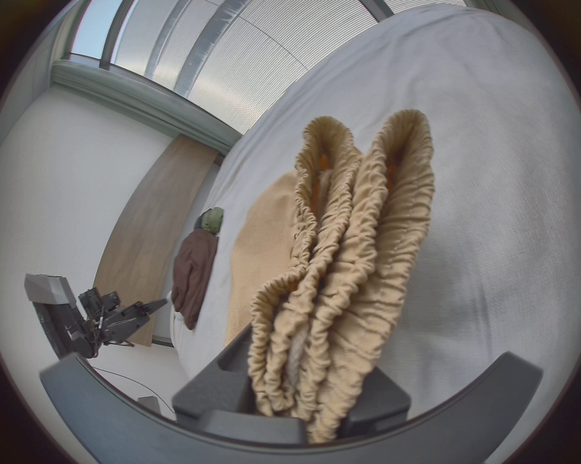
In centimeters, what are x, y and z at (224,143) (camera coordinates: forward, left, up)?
(116.8, 56.0, 75.3)

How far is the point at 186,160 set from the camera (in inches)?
40.48

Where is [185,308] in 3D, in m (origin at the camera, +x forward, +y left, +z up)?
(0.396, 0.319, -0.235)

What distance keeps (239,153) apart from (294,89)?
42.9 centimetres

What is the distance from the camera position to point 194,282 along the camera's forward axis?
0.406 m

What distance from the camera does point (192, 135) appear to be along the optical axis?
1048mm

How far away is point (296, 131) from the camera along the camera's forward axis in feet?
1.031

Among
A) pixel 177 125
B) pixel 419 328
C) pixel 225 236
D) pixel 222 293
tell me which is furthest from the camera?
pixel 177 125

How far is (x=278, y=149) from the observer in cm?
35.0

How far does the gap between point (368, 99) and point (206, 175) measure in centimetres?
126.3

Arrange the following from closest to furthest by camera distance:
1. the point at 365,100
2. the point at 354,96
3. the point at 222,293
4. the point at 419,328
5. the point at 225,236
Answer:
the point at 419,328 → the point at 365,100 → the point at 354,96 → the point at 222,293 → the point at 225,236

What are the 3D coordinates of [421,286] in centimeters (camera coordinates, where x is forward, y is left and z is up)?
(7.9, -8.5, -3.5)

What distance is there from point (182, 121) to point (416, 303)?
1.556 metres

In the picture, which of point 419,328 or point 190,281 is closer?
point 419,328

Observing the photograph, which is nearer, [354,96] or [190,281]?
[354,96]

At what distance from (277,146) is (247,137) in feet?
2.087

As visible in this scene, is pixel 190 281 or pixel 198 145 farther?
pixel 198 145

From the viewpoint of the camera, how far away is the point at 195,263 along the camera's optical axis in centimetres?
43.4

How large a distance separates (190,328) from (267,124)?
2.550 feet

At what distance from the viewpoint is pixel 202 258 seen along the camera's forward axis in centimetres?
42.6

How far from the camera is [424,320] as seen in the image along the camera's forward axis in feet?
0.230

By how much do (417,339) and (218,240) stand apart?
0.485 meters

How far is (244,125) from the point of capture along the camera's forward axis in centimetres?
112.3
